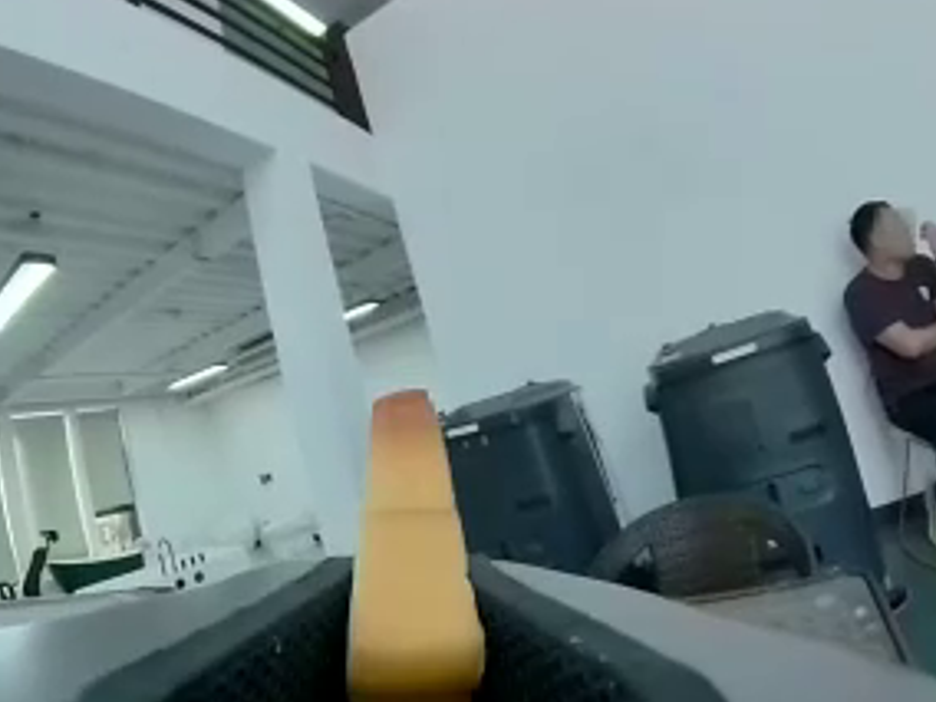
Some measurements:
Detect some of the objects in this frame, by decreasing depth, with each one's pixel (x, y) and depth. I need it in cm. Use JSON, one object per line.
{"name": "dark gray storage bin", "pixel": [528, 479], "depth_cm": 157.9}
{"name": "dark gray storage bin", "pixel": [746, 403], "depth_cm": 128.4}
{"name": "black mesh chair", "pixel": [703, 545], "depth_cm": 105.3}

